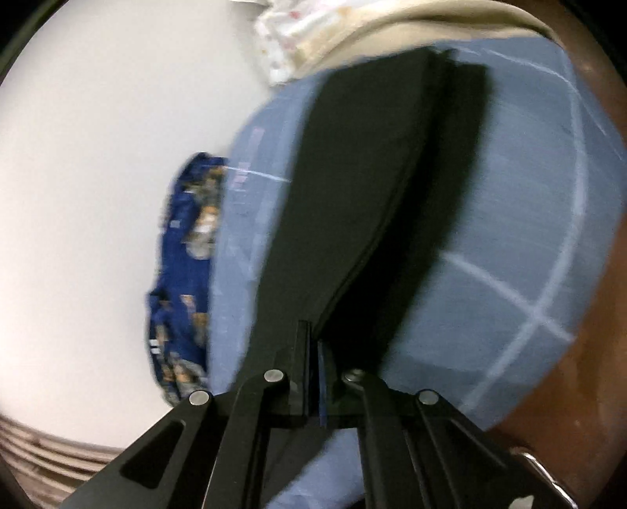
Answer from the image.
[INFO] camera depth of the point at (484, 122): 78 mm
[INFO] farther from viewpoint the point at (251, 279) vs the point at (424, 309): The point at (251, 279)
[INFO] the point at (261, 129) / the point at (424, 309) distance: 361 mm
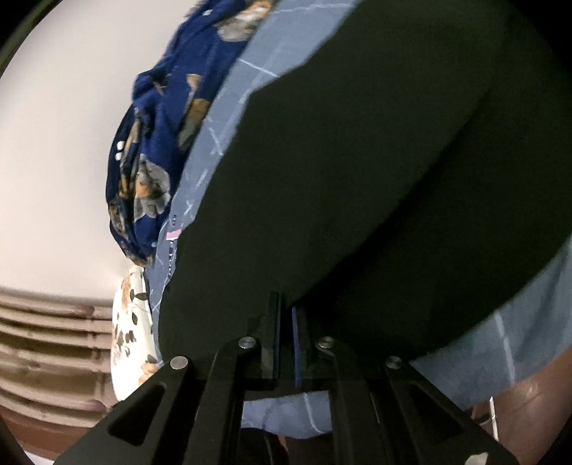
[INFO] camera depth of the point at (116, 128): 418 mm
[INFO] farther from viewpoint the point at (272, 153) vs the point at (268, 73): The point at (268, 73)
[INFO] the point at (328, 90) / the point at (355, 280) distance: 125 mm
